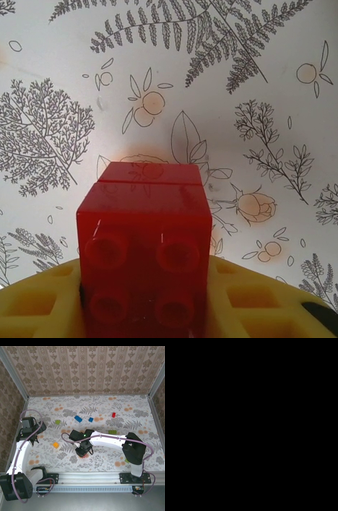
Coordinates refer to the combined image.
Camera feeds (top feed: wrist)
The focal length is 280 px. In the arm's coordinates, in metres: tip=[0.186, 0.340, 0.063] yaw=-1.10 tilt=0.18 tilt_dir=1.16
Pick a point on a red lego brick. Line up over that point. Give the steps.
Red lego brick: pixel (145, 238)
Spot straight below the gripper: (142, 271)
Error right in the picture ≈ 0.002 m
Error up in the picture ≈ 0.021 m
Picture right, in the arm's axes = (cos(yaw), sin(yaw)) = (cos(-1.10), sin(-1.10)) = (0.454, -0.891)
Picture up, in the arm's axes = (-sin(yaw), cos(yaw)) = (0.891, 0.454)
Move = error right × picture right + error up × picture up = 0.002 × (0.454, -0.891) + 0.021 × (0.891, 0.454) = (0.020, 0.008) m
New position = tip + move = (0.186, 0.340) + (0.020, 0.008) = (0.206, 0.348) m
Length of the move = √(0.020² + 0.008²) = 0.022 m
Already lined up (within 0.02 m)? 0.022 ≥ 0.02, so no
